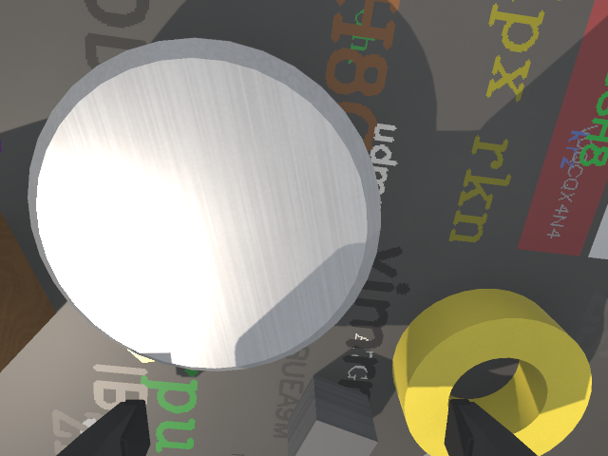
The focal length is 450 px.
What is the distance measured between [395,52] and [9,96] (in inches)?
4.32

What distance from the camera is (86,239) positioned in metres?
0.107

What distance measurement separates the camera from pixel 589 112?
0.134m

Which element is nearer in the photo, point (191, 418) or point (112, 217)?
point (112, 217)

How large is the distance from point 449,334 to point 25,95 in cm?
14.2

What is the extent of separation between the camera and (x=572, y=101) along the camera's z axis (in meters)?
0.133

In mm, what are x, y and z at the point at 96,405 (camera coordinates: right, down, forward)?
(-76, 65, 166)

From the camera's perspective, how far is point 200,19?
12.3 centimetres

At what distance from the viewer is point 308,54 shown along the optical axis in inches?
5.01

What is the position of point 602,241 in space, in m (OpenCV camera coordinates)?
(0.098, 0.005, 0.149)

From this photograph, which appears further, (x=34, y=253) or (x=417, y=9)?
(x=34, y=253)

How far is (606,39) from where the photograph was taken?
128 millimetres

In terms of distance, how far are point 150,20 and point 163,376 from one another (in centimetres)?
11.7

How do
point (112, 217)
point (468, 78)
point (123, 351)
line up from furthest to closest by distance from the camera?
point (123, 351), point (468, 78), point (112, 217)

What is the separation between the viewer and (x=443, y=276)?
15.2 cm

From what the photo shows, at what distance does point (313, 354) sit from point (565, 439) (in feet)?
0.351

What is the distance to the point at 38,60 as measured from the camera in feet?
0.413
